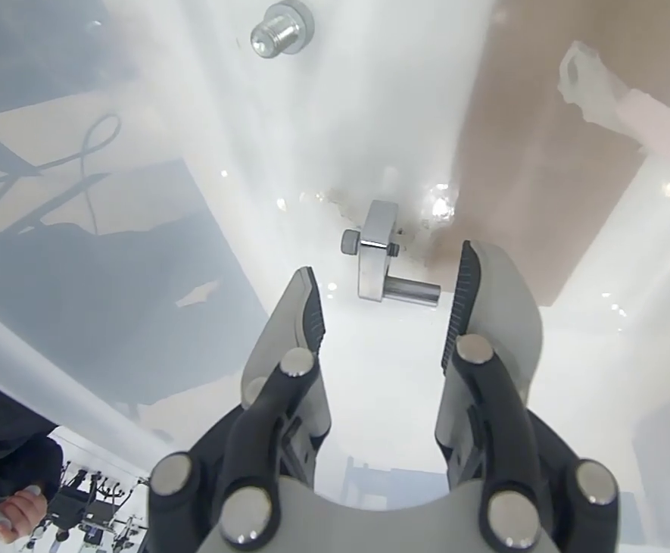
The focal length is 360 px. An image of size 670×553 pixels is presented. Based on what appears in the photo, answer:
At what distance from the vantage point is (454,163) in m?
0.12

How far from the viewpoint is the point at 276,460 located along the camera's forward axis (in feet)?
0.23

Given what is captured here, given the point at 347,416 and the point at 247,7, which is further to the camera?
the point at 347,416

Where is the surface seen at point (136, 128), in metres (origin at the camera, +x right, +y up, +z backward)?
(-0.069, 0.052, -0.130)

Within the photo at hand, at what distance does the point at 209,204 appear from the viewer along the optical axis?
16.1 cm

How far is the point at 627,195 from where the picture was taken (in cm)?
11.7

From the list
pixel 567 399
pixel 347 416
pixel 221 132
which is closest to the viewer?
pixel 221 132

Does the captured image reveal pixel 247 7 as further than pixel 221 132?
No

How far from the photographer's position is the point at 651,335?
0.17 m

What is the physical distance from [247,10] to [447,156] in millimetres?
76

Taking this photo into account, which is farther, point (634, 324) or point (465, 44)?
point (634, 324)

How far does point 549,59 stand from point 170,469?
0.14 m

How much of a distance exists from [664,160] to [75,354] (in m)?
0.18

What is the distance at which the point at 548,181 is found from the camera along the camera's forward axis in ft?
0.39

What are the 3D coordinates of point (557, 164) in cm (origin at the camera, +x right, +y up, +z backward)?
(7.7, 3.8, -11.5)

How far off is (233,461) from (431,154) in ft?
0.35

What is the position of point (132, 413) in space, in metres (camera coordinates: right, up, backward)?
(-0.057, -0.039, -0.107)

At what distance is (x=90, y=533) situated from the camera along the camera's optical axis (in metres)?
4.83

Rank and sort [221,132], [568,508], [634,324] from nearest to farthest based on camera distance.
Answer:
[568,508]
[221,132]
[634,324]

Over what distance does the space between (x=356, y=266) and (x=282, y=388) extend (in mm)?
96

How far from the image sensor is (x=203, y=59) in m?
0.12

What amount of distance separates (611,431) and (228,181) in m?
0.30

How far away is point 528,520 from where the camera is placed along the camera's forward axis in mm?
53
